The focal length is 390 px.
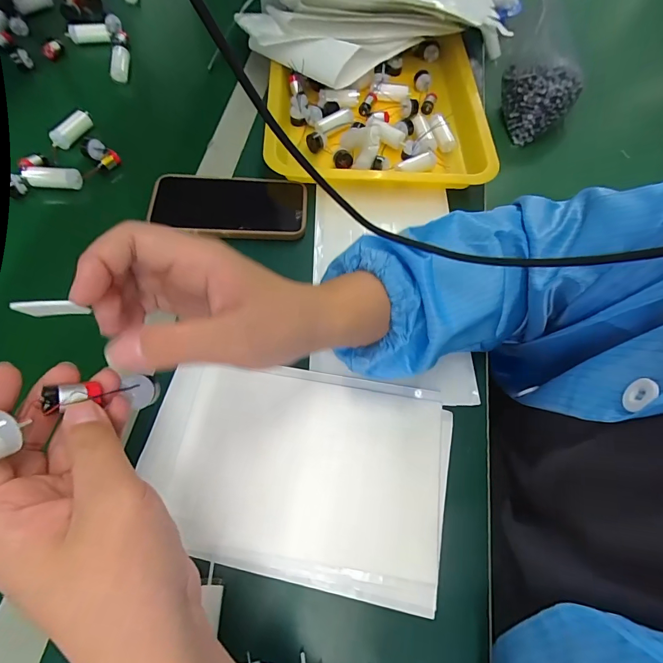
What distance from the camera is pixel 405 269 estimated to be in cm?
27.9

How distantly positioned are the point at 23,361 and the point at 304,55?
48.6 cm

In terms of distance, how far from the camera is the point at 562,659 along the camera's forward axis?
0.20 m

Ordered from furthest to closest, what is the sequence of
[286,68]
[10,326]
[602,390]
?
[286,68] → [10,326] → [602,390]

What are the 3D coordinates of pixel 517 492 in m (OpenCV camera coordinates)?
(0.147, 0.128, 0.312)

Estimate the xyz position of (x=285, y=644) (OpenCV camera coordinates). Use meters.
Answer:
(-0.031, 0.211, 0.265)

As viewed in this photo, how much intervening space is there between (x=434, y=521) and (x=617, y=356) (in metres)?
0.17

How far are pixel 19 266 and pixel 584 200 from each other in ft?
1.85

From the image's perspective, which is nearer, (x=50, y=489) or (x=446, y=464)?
(x=50, y=489)

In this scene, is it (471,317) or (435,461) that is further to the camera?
(435,461)

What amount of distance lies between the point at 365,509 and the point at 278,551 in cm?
7.1

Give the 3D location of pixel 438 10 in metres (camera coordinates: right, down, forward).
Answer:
(0.132, -0.396, 0.485)

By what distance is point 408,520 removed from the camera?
300mm

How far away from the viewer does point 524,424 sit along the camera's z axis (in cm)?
32.6

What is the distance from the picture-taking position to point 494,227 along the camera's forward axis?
11.95 inches

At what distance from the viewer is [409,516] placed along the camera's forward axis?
11.88 inches

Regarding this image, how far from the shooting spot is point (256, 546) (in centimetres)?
28.9

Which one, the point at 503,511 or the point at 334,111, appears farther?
the point at 334,111

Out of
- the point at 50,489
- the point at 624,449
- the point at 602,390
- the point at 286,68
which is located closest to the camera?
the point at 50,489

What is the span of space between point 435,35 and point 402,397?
48.4 centimetres

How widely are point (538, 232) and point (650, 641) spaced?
25.0 cm

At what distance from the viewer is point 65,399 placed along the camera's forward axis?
205mm

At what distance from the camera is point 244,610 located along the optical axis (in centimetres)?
27.1
